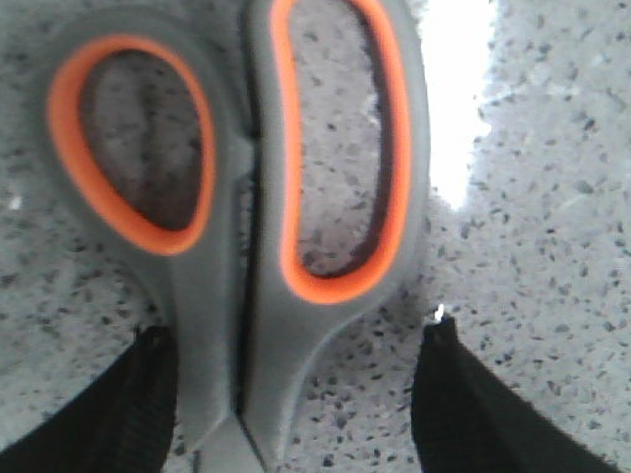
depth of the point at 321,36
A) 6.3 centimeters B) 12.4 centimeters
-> B
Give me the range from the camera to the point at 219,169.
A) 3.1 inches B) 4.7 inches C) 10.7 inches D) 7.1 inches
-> B
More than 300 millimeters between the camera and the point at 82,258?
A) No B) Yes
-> A
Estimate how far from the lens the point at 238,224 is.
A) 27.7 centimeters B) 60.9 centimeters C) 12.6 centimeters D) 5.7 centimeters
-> C
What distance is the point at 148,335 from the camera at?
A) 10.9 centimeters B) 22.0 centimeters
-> A
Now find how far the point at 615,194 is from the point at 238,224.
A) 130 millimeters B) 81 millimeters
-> B
